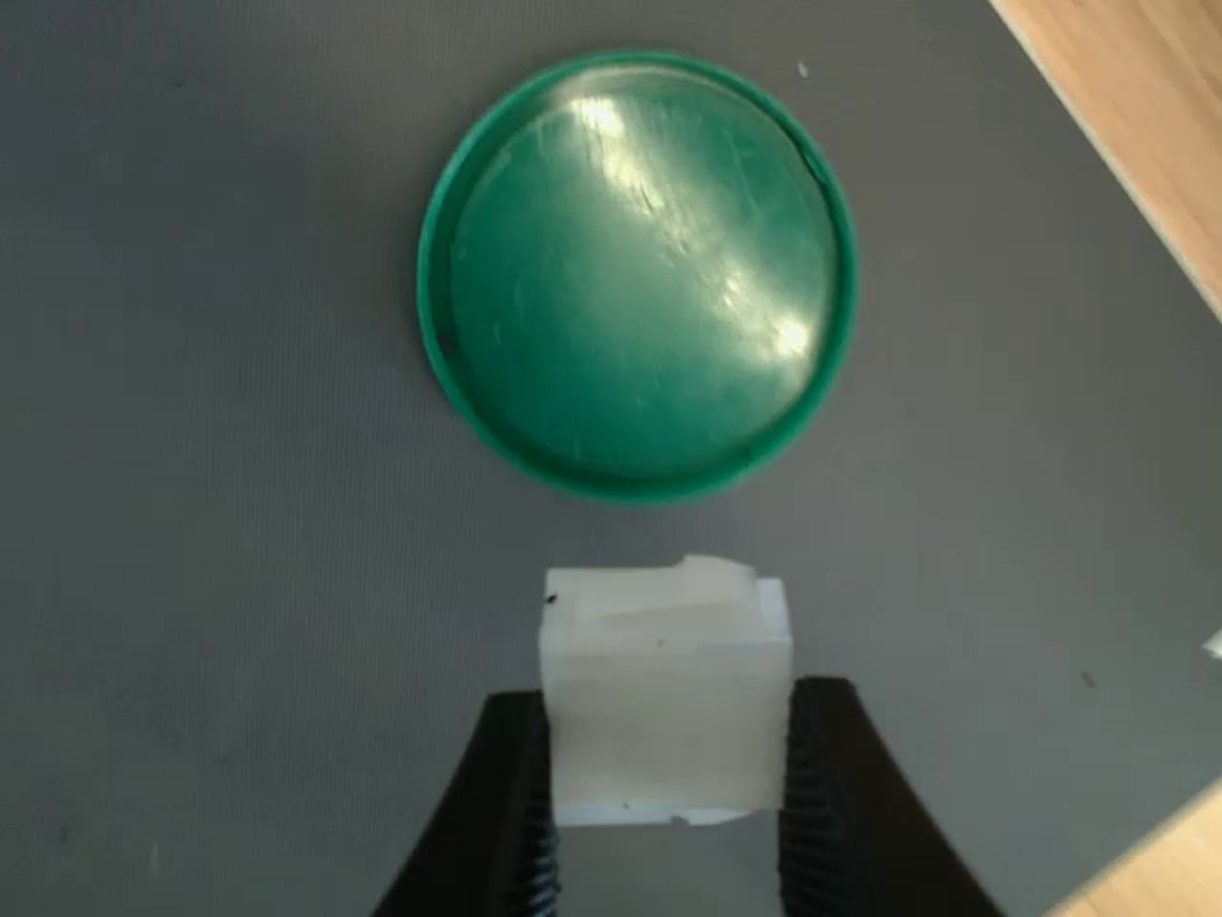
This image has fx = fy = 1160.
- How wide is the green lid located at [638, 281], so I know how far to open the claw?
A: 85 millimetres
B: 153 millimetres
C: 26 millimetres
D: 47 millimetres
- A
